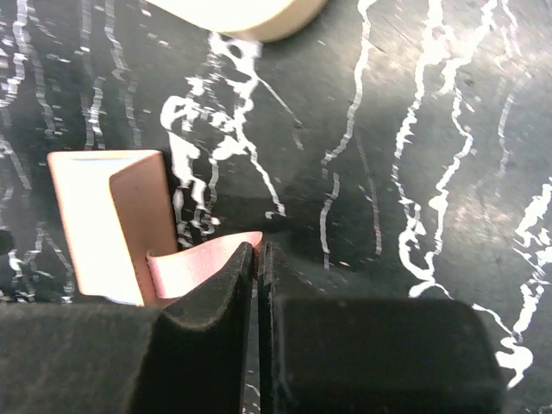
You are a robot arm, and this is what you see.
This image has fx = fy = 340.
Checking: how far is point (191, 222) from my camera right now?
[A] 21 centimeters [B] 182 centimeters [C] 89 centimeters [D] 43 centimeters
A

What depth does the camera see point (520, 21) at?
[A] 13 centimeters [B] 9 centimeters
A

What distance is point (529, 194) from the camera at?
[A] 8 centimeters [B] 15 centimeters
B

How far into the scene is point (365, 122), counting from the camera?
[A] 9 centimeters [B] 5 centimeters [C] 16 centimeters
C

